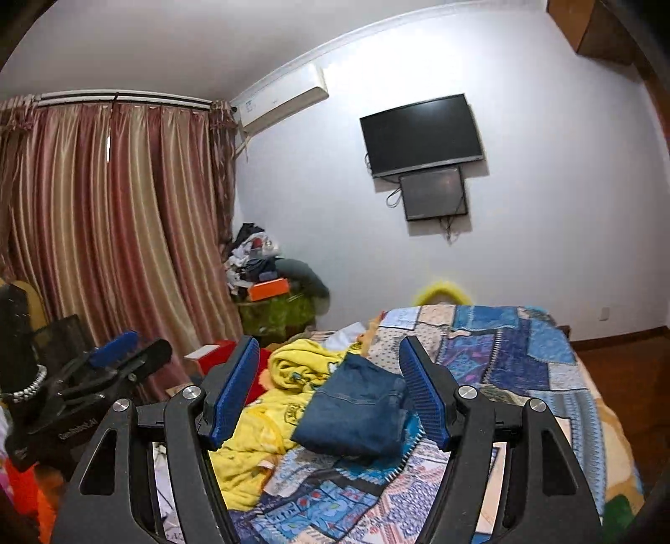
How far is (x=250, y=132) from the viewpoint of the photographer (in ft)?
6.620

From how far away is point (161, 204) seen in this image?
5.226ft

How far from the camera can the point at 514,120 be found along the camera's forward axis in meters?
1.019

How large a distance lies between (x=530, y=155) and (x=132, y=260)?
8.419 feet

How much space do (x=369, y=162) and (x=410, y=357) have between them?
5.366 feet

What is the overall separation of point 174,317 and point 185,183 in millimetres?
1021

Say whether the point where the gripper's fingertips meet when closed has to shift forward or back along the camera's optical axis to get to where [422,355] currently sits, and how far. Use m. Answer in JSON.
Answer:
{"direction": "back", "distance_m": 0.034}

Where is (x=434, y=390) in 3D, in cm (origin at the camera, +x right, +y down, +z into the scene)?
(3.7, 3.9, 7.8)

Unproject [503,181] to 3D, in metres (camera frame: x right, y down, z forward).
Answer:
(1.033, -0.559, 1.177)

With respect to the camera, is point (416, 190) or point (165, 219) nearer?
point (416, 190)

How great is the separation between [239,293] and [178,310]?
0.476 m

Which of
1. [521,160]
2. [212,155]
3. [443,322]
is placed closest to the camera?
[443,322]

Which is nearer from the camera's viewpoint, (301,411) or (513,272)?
(301,411)

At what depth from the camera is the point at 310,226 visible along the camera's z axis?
1950 millimetres

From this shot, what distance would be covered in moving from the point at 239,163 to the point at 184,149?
610 millimetres

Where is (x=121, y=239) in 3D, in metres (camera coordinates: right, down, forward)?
(-1.362, -0.245, 1.303)

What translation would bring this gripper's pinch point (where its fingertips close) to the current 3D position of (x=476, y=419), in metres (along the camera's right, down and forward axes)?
(0.044, 0.007, -0.069)

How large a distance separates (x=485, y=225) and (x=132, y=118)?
259.1 cm

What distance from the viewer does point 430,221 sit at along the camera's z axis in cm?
149.0

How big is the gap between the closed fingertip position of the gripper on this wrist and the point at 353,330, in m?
1.126

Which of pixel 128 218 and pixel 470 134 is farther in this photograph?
pixel 128 218

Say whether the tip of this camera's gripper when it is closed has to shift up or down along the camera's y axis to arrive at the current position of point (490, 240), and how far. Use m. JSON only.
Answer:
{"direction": "up", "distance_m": 0.253}

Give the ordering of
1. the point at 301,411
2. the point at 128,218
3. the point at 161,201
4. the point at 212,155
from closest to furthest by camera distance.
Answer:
the point at 301,411
the point at 128,218
the point at 161,201
the point at 212,155

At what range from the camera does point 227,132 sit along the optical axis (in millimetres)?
2023

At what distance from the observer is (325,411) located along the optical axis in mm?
493

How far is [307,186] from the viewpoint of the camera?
6.170 ft

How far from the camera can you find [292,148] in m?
1.869
